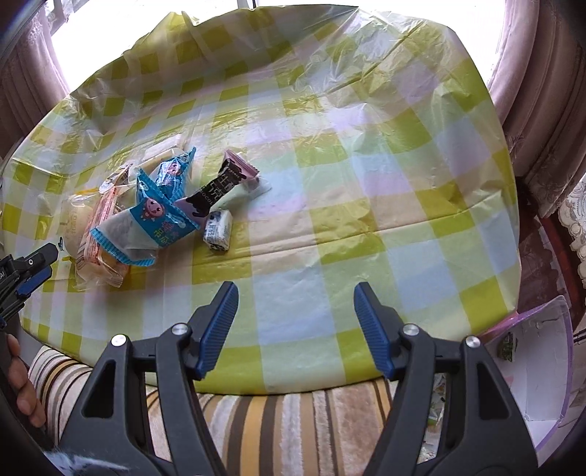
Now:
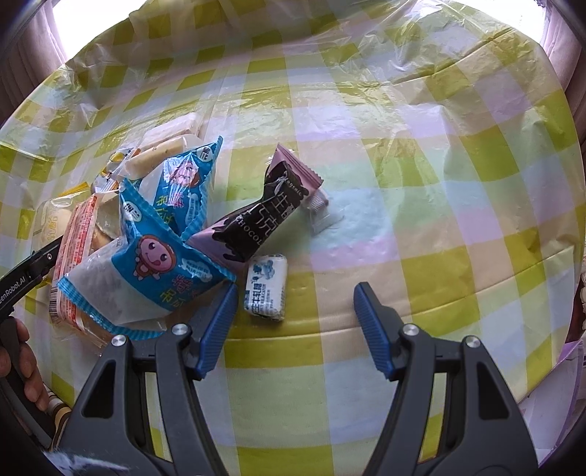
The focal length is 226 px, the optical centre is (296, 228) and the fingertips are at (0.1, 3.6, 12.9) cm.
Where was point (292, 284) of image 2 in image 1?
[235, 229]
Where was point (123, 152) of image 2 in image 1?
[125, 167]
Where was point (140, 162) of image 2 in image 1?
[145, 166]
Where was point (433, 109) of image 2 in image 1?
[357, 107]
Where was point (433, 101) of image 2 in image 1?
[358, 101]
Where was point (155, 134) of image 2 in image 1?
[153, 150]
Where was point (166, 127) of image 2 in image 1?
[161, 145]
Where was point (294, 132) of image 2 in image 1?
[246, 141]
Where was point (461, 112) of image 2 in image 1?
[380, 104]
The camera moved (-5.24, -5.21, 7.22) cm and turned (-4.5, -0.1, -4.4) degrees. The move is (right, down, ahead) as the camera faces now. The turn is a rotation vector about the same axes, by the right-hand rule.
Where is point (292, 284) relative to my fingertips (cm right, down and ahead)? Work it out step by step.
Same point in image 1: (235, 229)
Lens distortion: small
Without the rotation = (235, 229) rotated by (4.5, 0.1, 4.4) degrees = (236, 207)
Parallax in y = 207 − 284 = -77 px
Pixels from centre = 207 − 228 = -21 px
Depth = (focal length × move down − pixels from centre × move ahead) / parallax = (226 × (-5.21) − (-21) × 7.22) / (-77) = (-1177.46 − (-151.62)) / (-77) = -1025.84 / (-77) = 13.3 cm
Right of the camera = (x − centre x) × depth / focal length = (292 − 296) × 13.3 / 226 = -0.2 cm
Down from the camera = (y − centre y) × depth / focal length = (284 − 228) × 13.3 / 226 = 3.3 cm
Offset = (right, down, depth) − fingertips = (-0.2, 3.3, 13.3) − (0.1, 3.6, 12.9) = (-0.3, -0.3, 0.4) cm
Between the fingers? maybe
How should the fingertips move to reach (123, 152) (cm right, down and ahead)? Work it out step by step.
Same point in image 1: (125, 167)
Lens distortion: too large to triangulate
Estimated depth ≈ 15.6 cm
Right of the camera ≈ -16.2 cm
Down from the camera ≈ -7.1 cm
Offset = (right, down, depth) − fingertips = (-16.2, -7.1, 15.6) − (0.1, 3.6, 12.9) = (-16.3, -10.7, 2.7) cm
Between the fingers? no
